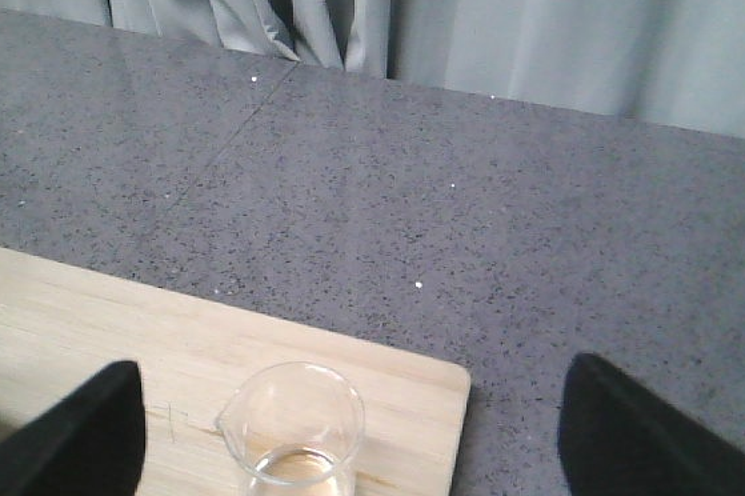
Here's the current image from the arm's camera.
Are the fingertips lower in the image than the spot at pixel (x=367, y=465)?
no

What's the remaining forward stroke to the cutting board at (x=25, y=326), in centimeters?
19.7 centimeters

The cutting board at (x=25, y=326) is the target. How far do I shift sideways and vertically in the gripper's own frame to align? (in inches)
6.6 inches to the left, then 3.7 inches down

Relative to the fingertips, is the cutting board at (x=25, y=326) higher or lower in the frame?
higher

